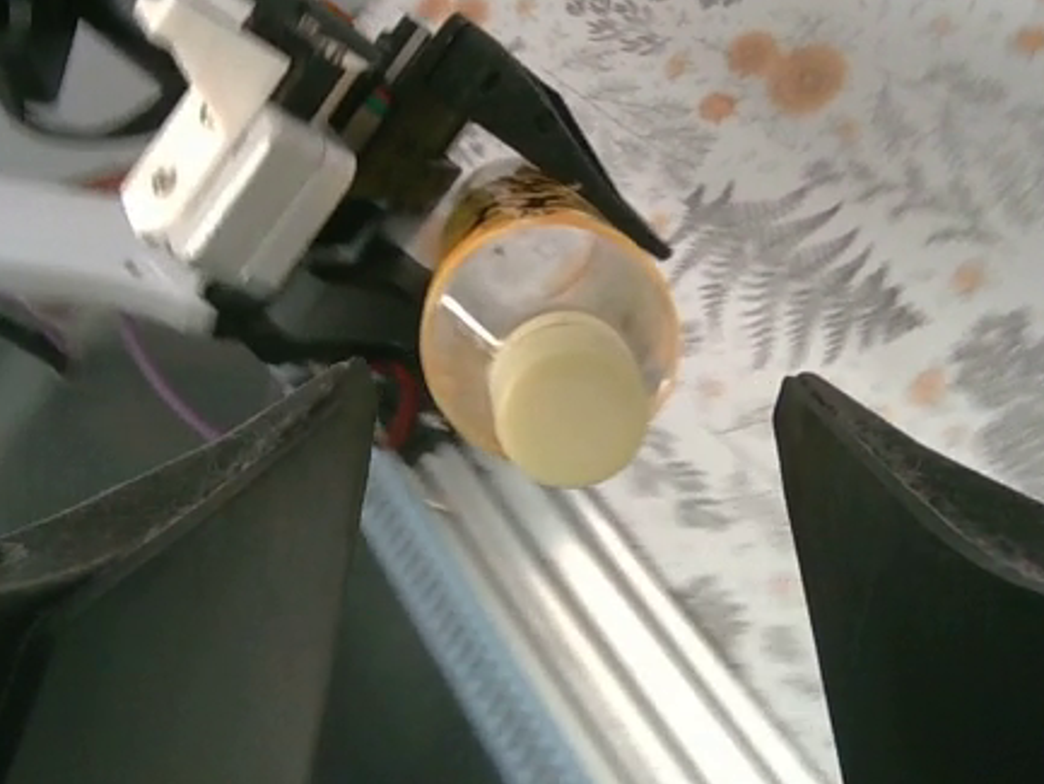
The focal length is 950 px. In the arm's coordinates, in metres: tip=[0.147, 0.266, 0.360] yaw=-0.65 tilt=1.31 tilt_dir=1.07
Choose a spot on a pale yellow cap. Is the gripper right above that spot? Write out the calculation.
Pale yellow cap: pixel (575, 399)
Spot straight below the gripper: (960, 573)
Error right in the picture ≈ -0.015 m
Error up in the picture ≈ 0.006 m
Picture right, in the arm's axes = (cos(yaw), sin(yaw)) = (cos(-0.65), sin(-0.65)) = (0.796, -0.605)
Picture up, in the arm's axes = (-sin(yaw), cos(yaw)) = (0.605, 0.796)
Move = error right × picture right + error up × picture up = -0.015 × (0.796, -0.605) + 0.006 × (0.605, 0.796) = (-0.008, 0.014) m
New position = tip + move = (0.147, 0.266) + (-0.008, 0.014) = (0.139, 0.280) m
Distance to move = √((-0.008)² + 0.014²) = 0.016 m
Lined up (within 0.02 m)? 0.016 < 0.02, so yes
